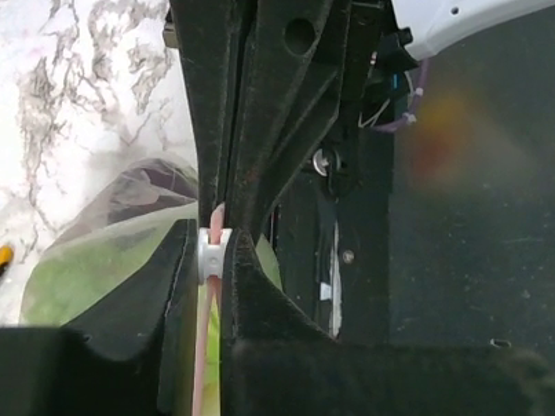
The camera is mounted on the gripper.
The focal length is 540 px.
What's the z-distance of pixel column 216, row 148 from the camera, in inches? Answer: roughly 5.9 inches
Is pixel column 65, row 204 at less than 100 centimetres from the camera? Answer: yes
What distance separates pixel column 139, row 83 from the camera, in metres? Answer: roughly 0.497 metres
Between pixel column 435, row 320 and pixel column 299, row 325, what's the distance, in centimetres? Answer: roughly 52.4 centimetres
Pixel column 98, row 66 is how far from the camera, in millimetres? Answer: roughly 485 millimetres
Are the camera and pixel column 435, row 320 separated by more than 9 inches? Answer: yes
